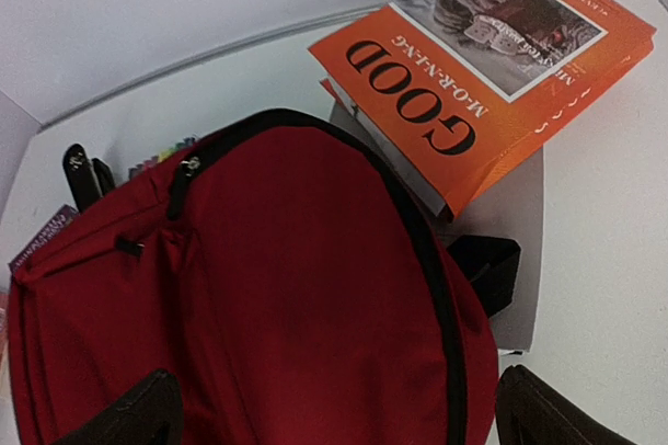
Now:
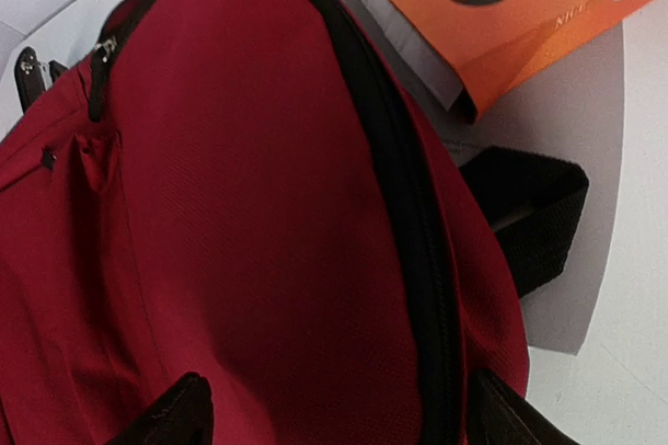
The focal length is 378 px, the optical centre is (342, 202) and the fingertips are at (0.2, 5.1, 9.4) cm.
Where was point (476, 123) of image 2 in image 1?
[453, 222]
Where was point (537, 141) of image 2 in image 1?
[489, 227]
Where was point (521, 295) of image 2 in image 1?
[489, 318]
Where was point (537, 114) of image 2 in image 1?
[488, 210]
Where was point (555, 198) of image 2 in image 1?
[500, 257]
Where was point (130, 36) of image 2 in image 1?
[215, 162]
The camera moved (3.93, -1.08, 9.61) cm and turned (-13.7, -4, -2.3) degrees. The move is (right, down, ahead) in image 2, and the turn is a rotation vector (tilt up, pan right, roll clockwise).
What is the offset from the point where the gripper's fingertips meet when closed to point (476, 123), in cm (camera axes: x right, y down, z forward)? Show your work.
In image 1: (453, 222)
Lens distortion: too large to triangulate
Depth ≈ 14.2 cm
Right of the camera ≈ 5.4 cm
Down from the camera ≈ -3.2 cm
From the fingertips = (right, down, depth) - fingertips = (5.4, -3.2, 14.2) - (0.2, 5.1, 9.4) = (5.2, -8.3, 4.8) cm
Is that point where the fingertips would close? no
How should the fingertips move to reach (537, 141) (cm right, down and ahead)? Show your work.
In image 1: (489, 227)
Lens distortion: too large to triangulate
Depth ≈ 13.3 cm
Right of the camera ≈ 7.6 cm
Down from the camera ≈ -2.4 cm
From the fingertips = (right, down, depth) - fingertips = (7.6, -2.4, 13.3) - (0.2, 5.1, 9.4) = (7.4, -7.5, 3.9) cm
Is that point where the fingertips would close? no
